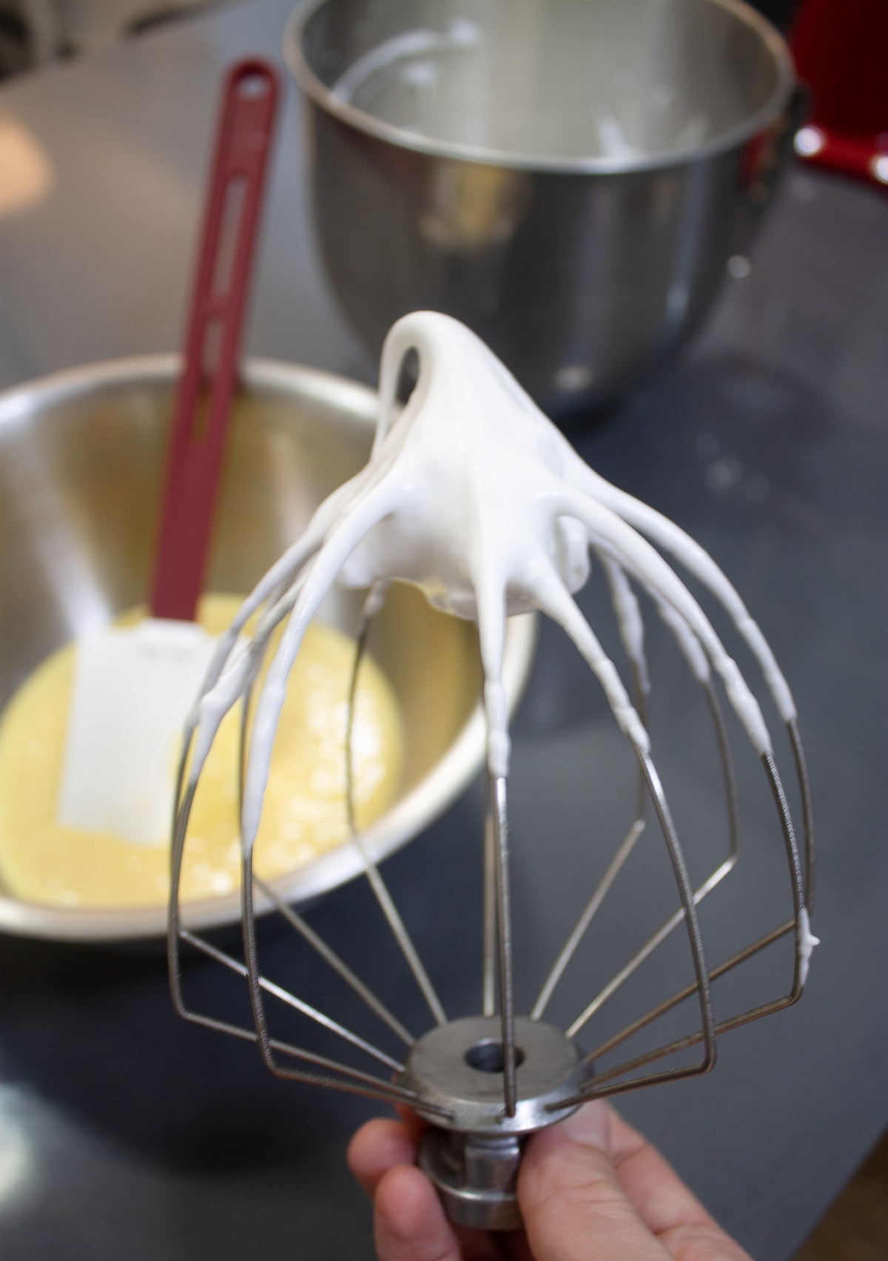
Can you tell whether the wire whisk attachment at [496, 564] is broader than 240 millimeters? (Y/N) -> N
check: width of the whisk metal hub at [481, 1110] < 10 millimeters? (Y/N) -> N
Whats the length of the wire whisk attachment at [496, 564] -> 140 millimeters
